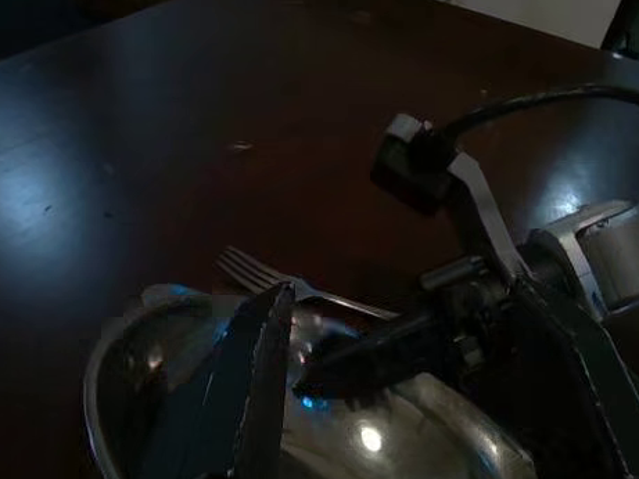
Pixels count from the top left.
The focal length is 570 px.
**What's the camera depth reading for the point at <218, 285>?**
About 30.0 cm.

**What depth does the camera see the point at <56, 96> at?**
Close to 42.0 cm.

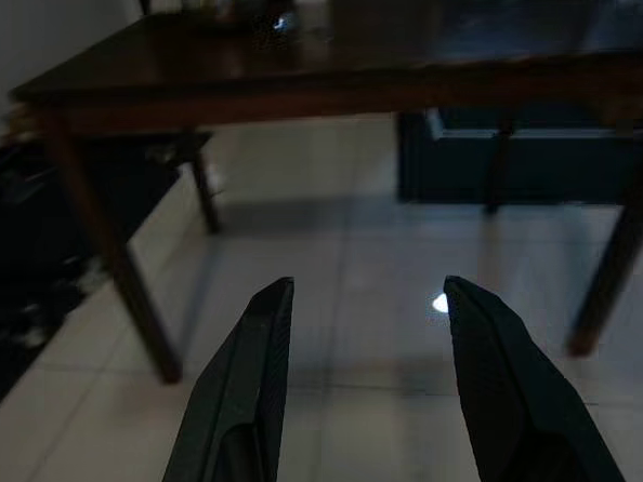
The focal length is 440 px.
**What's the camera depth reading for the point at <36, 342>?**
About 102.3 cm.

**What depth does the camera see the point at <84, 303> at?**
Close to 115.4 cm.

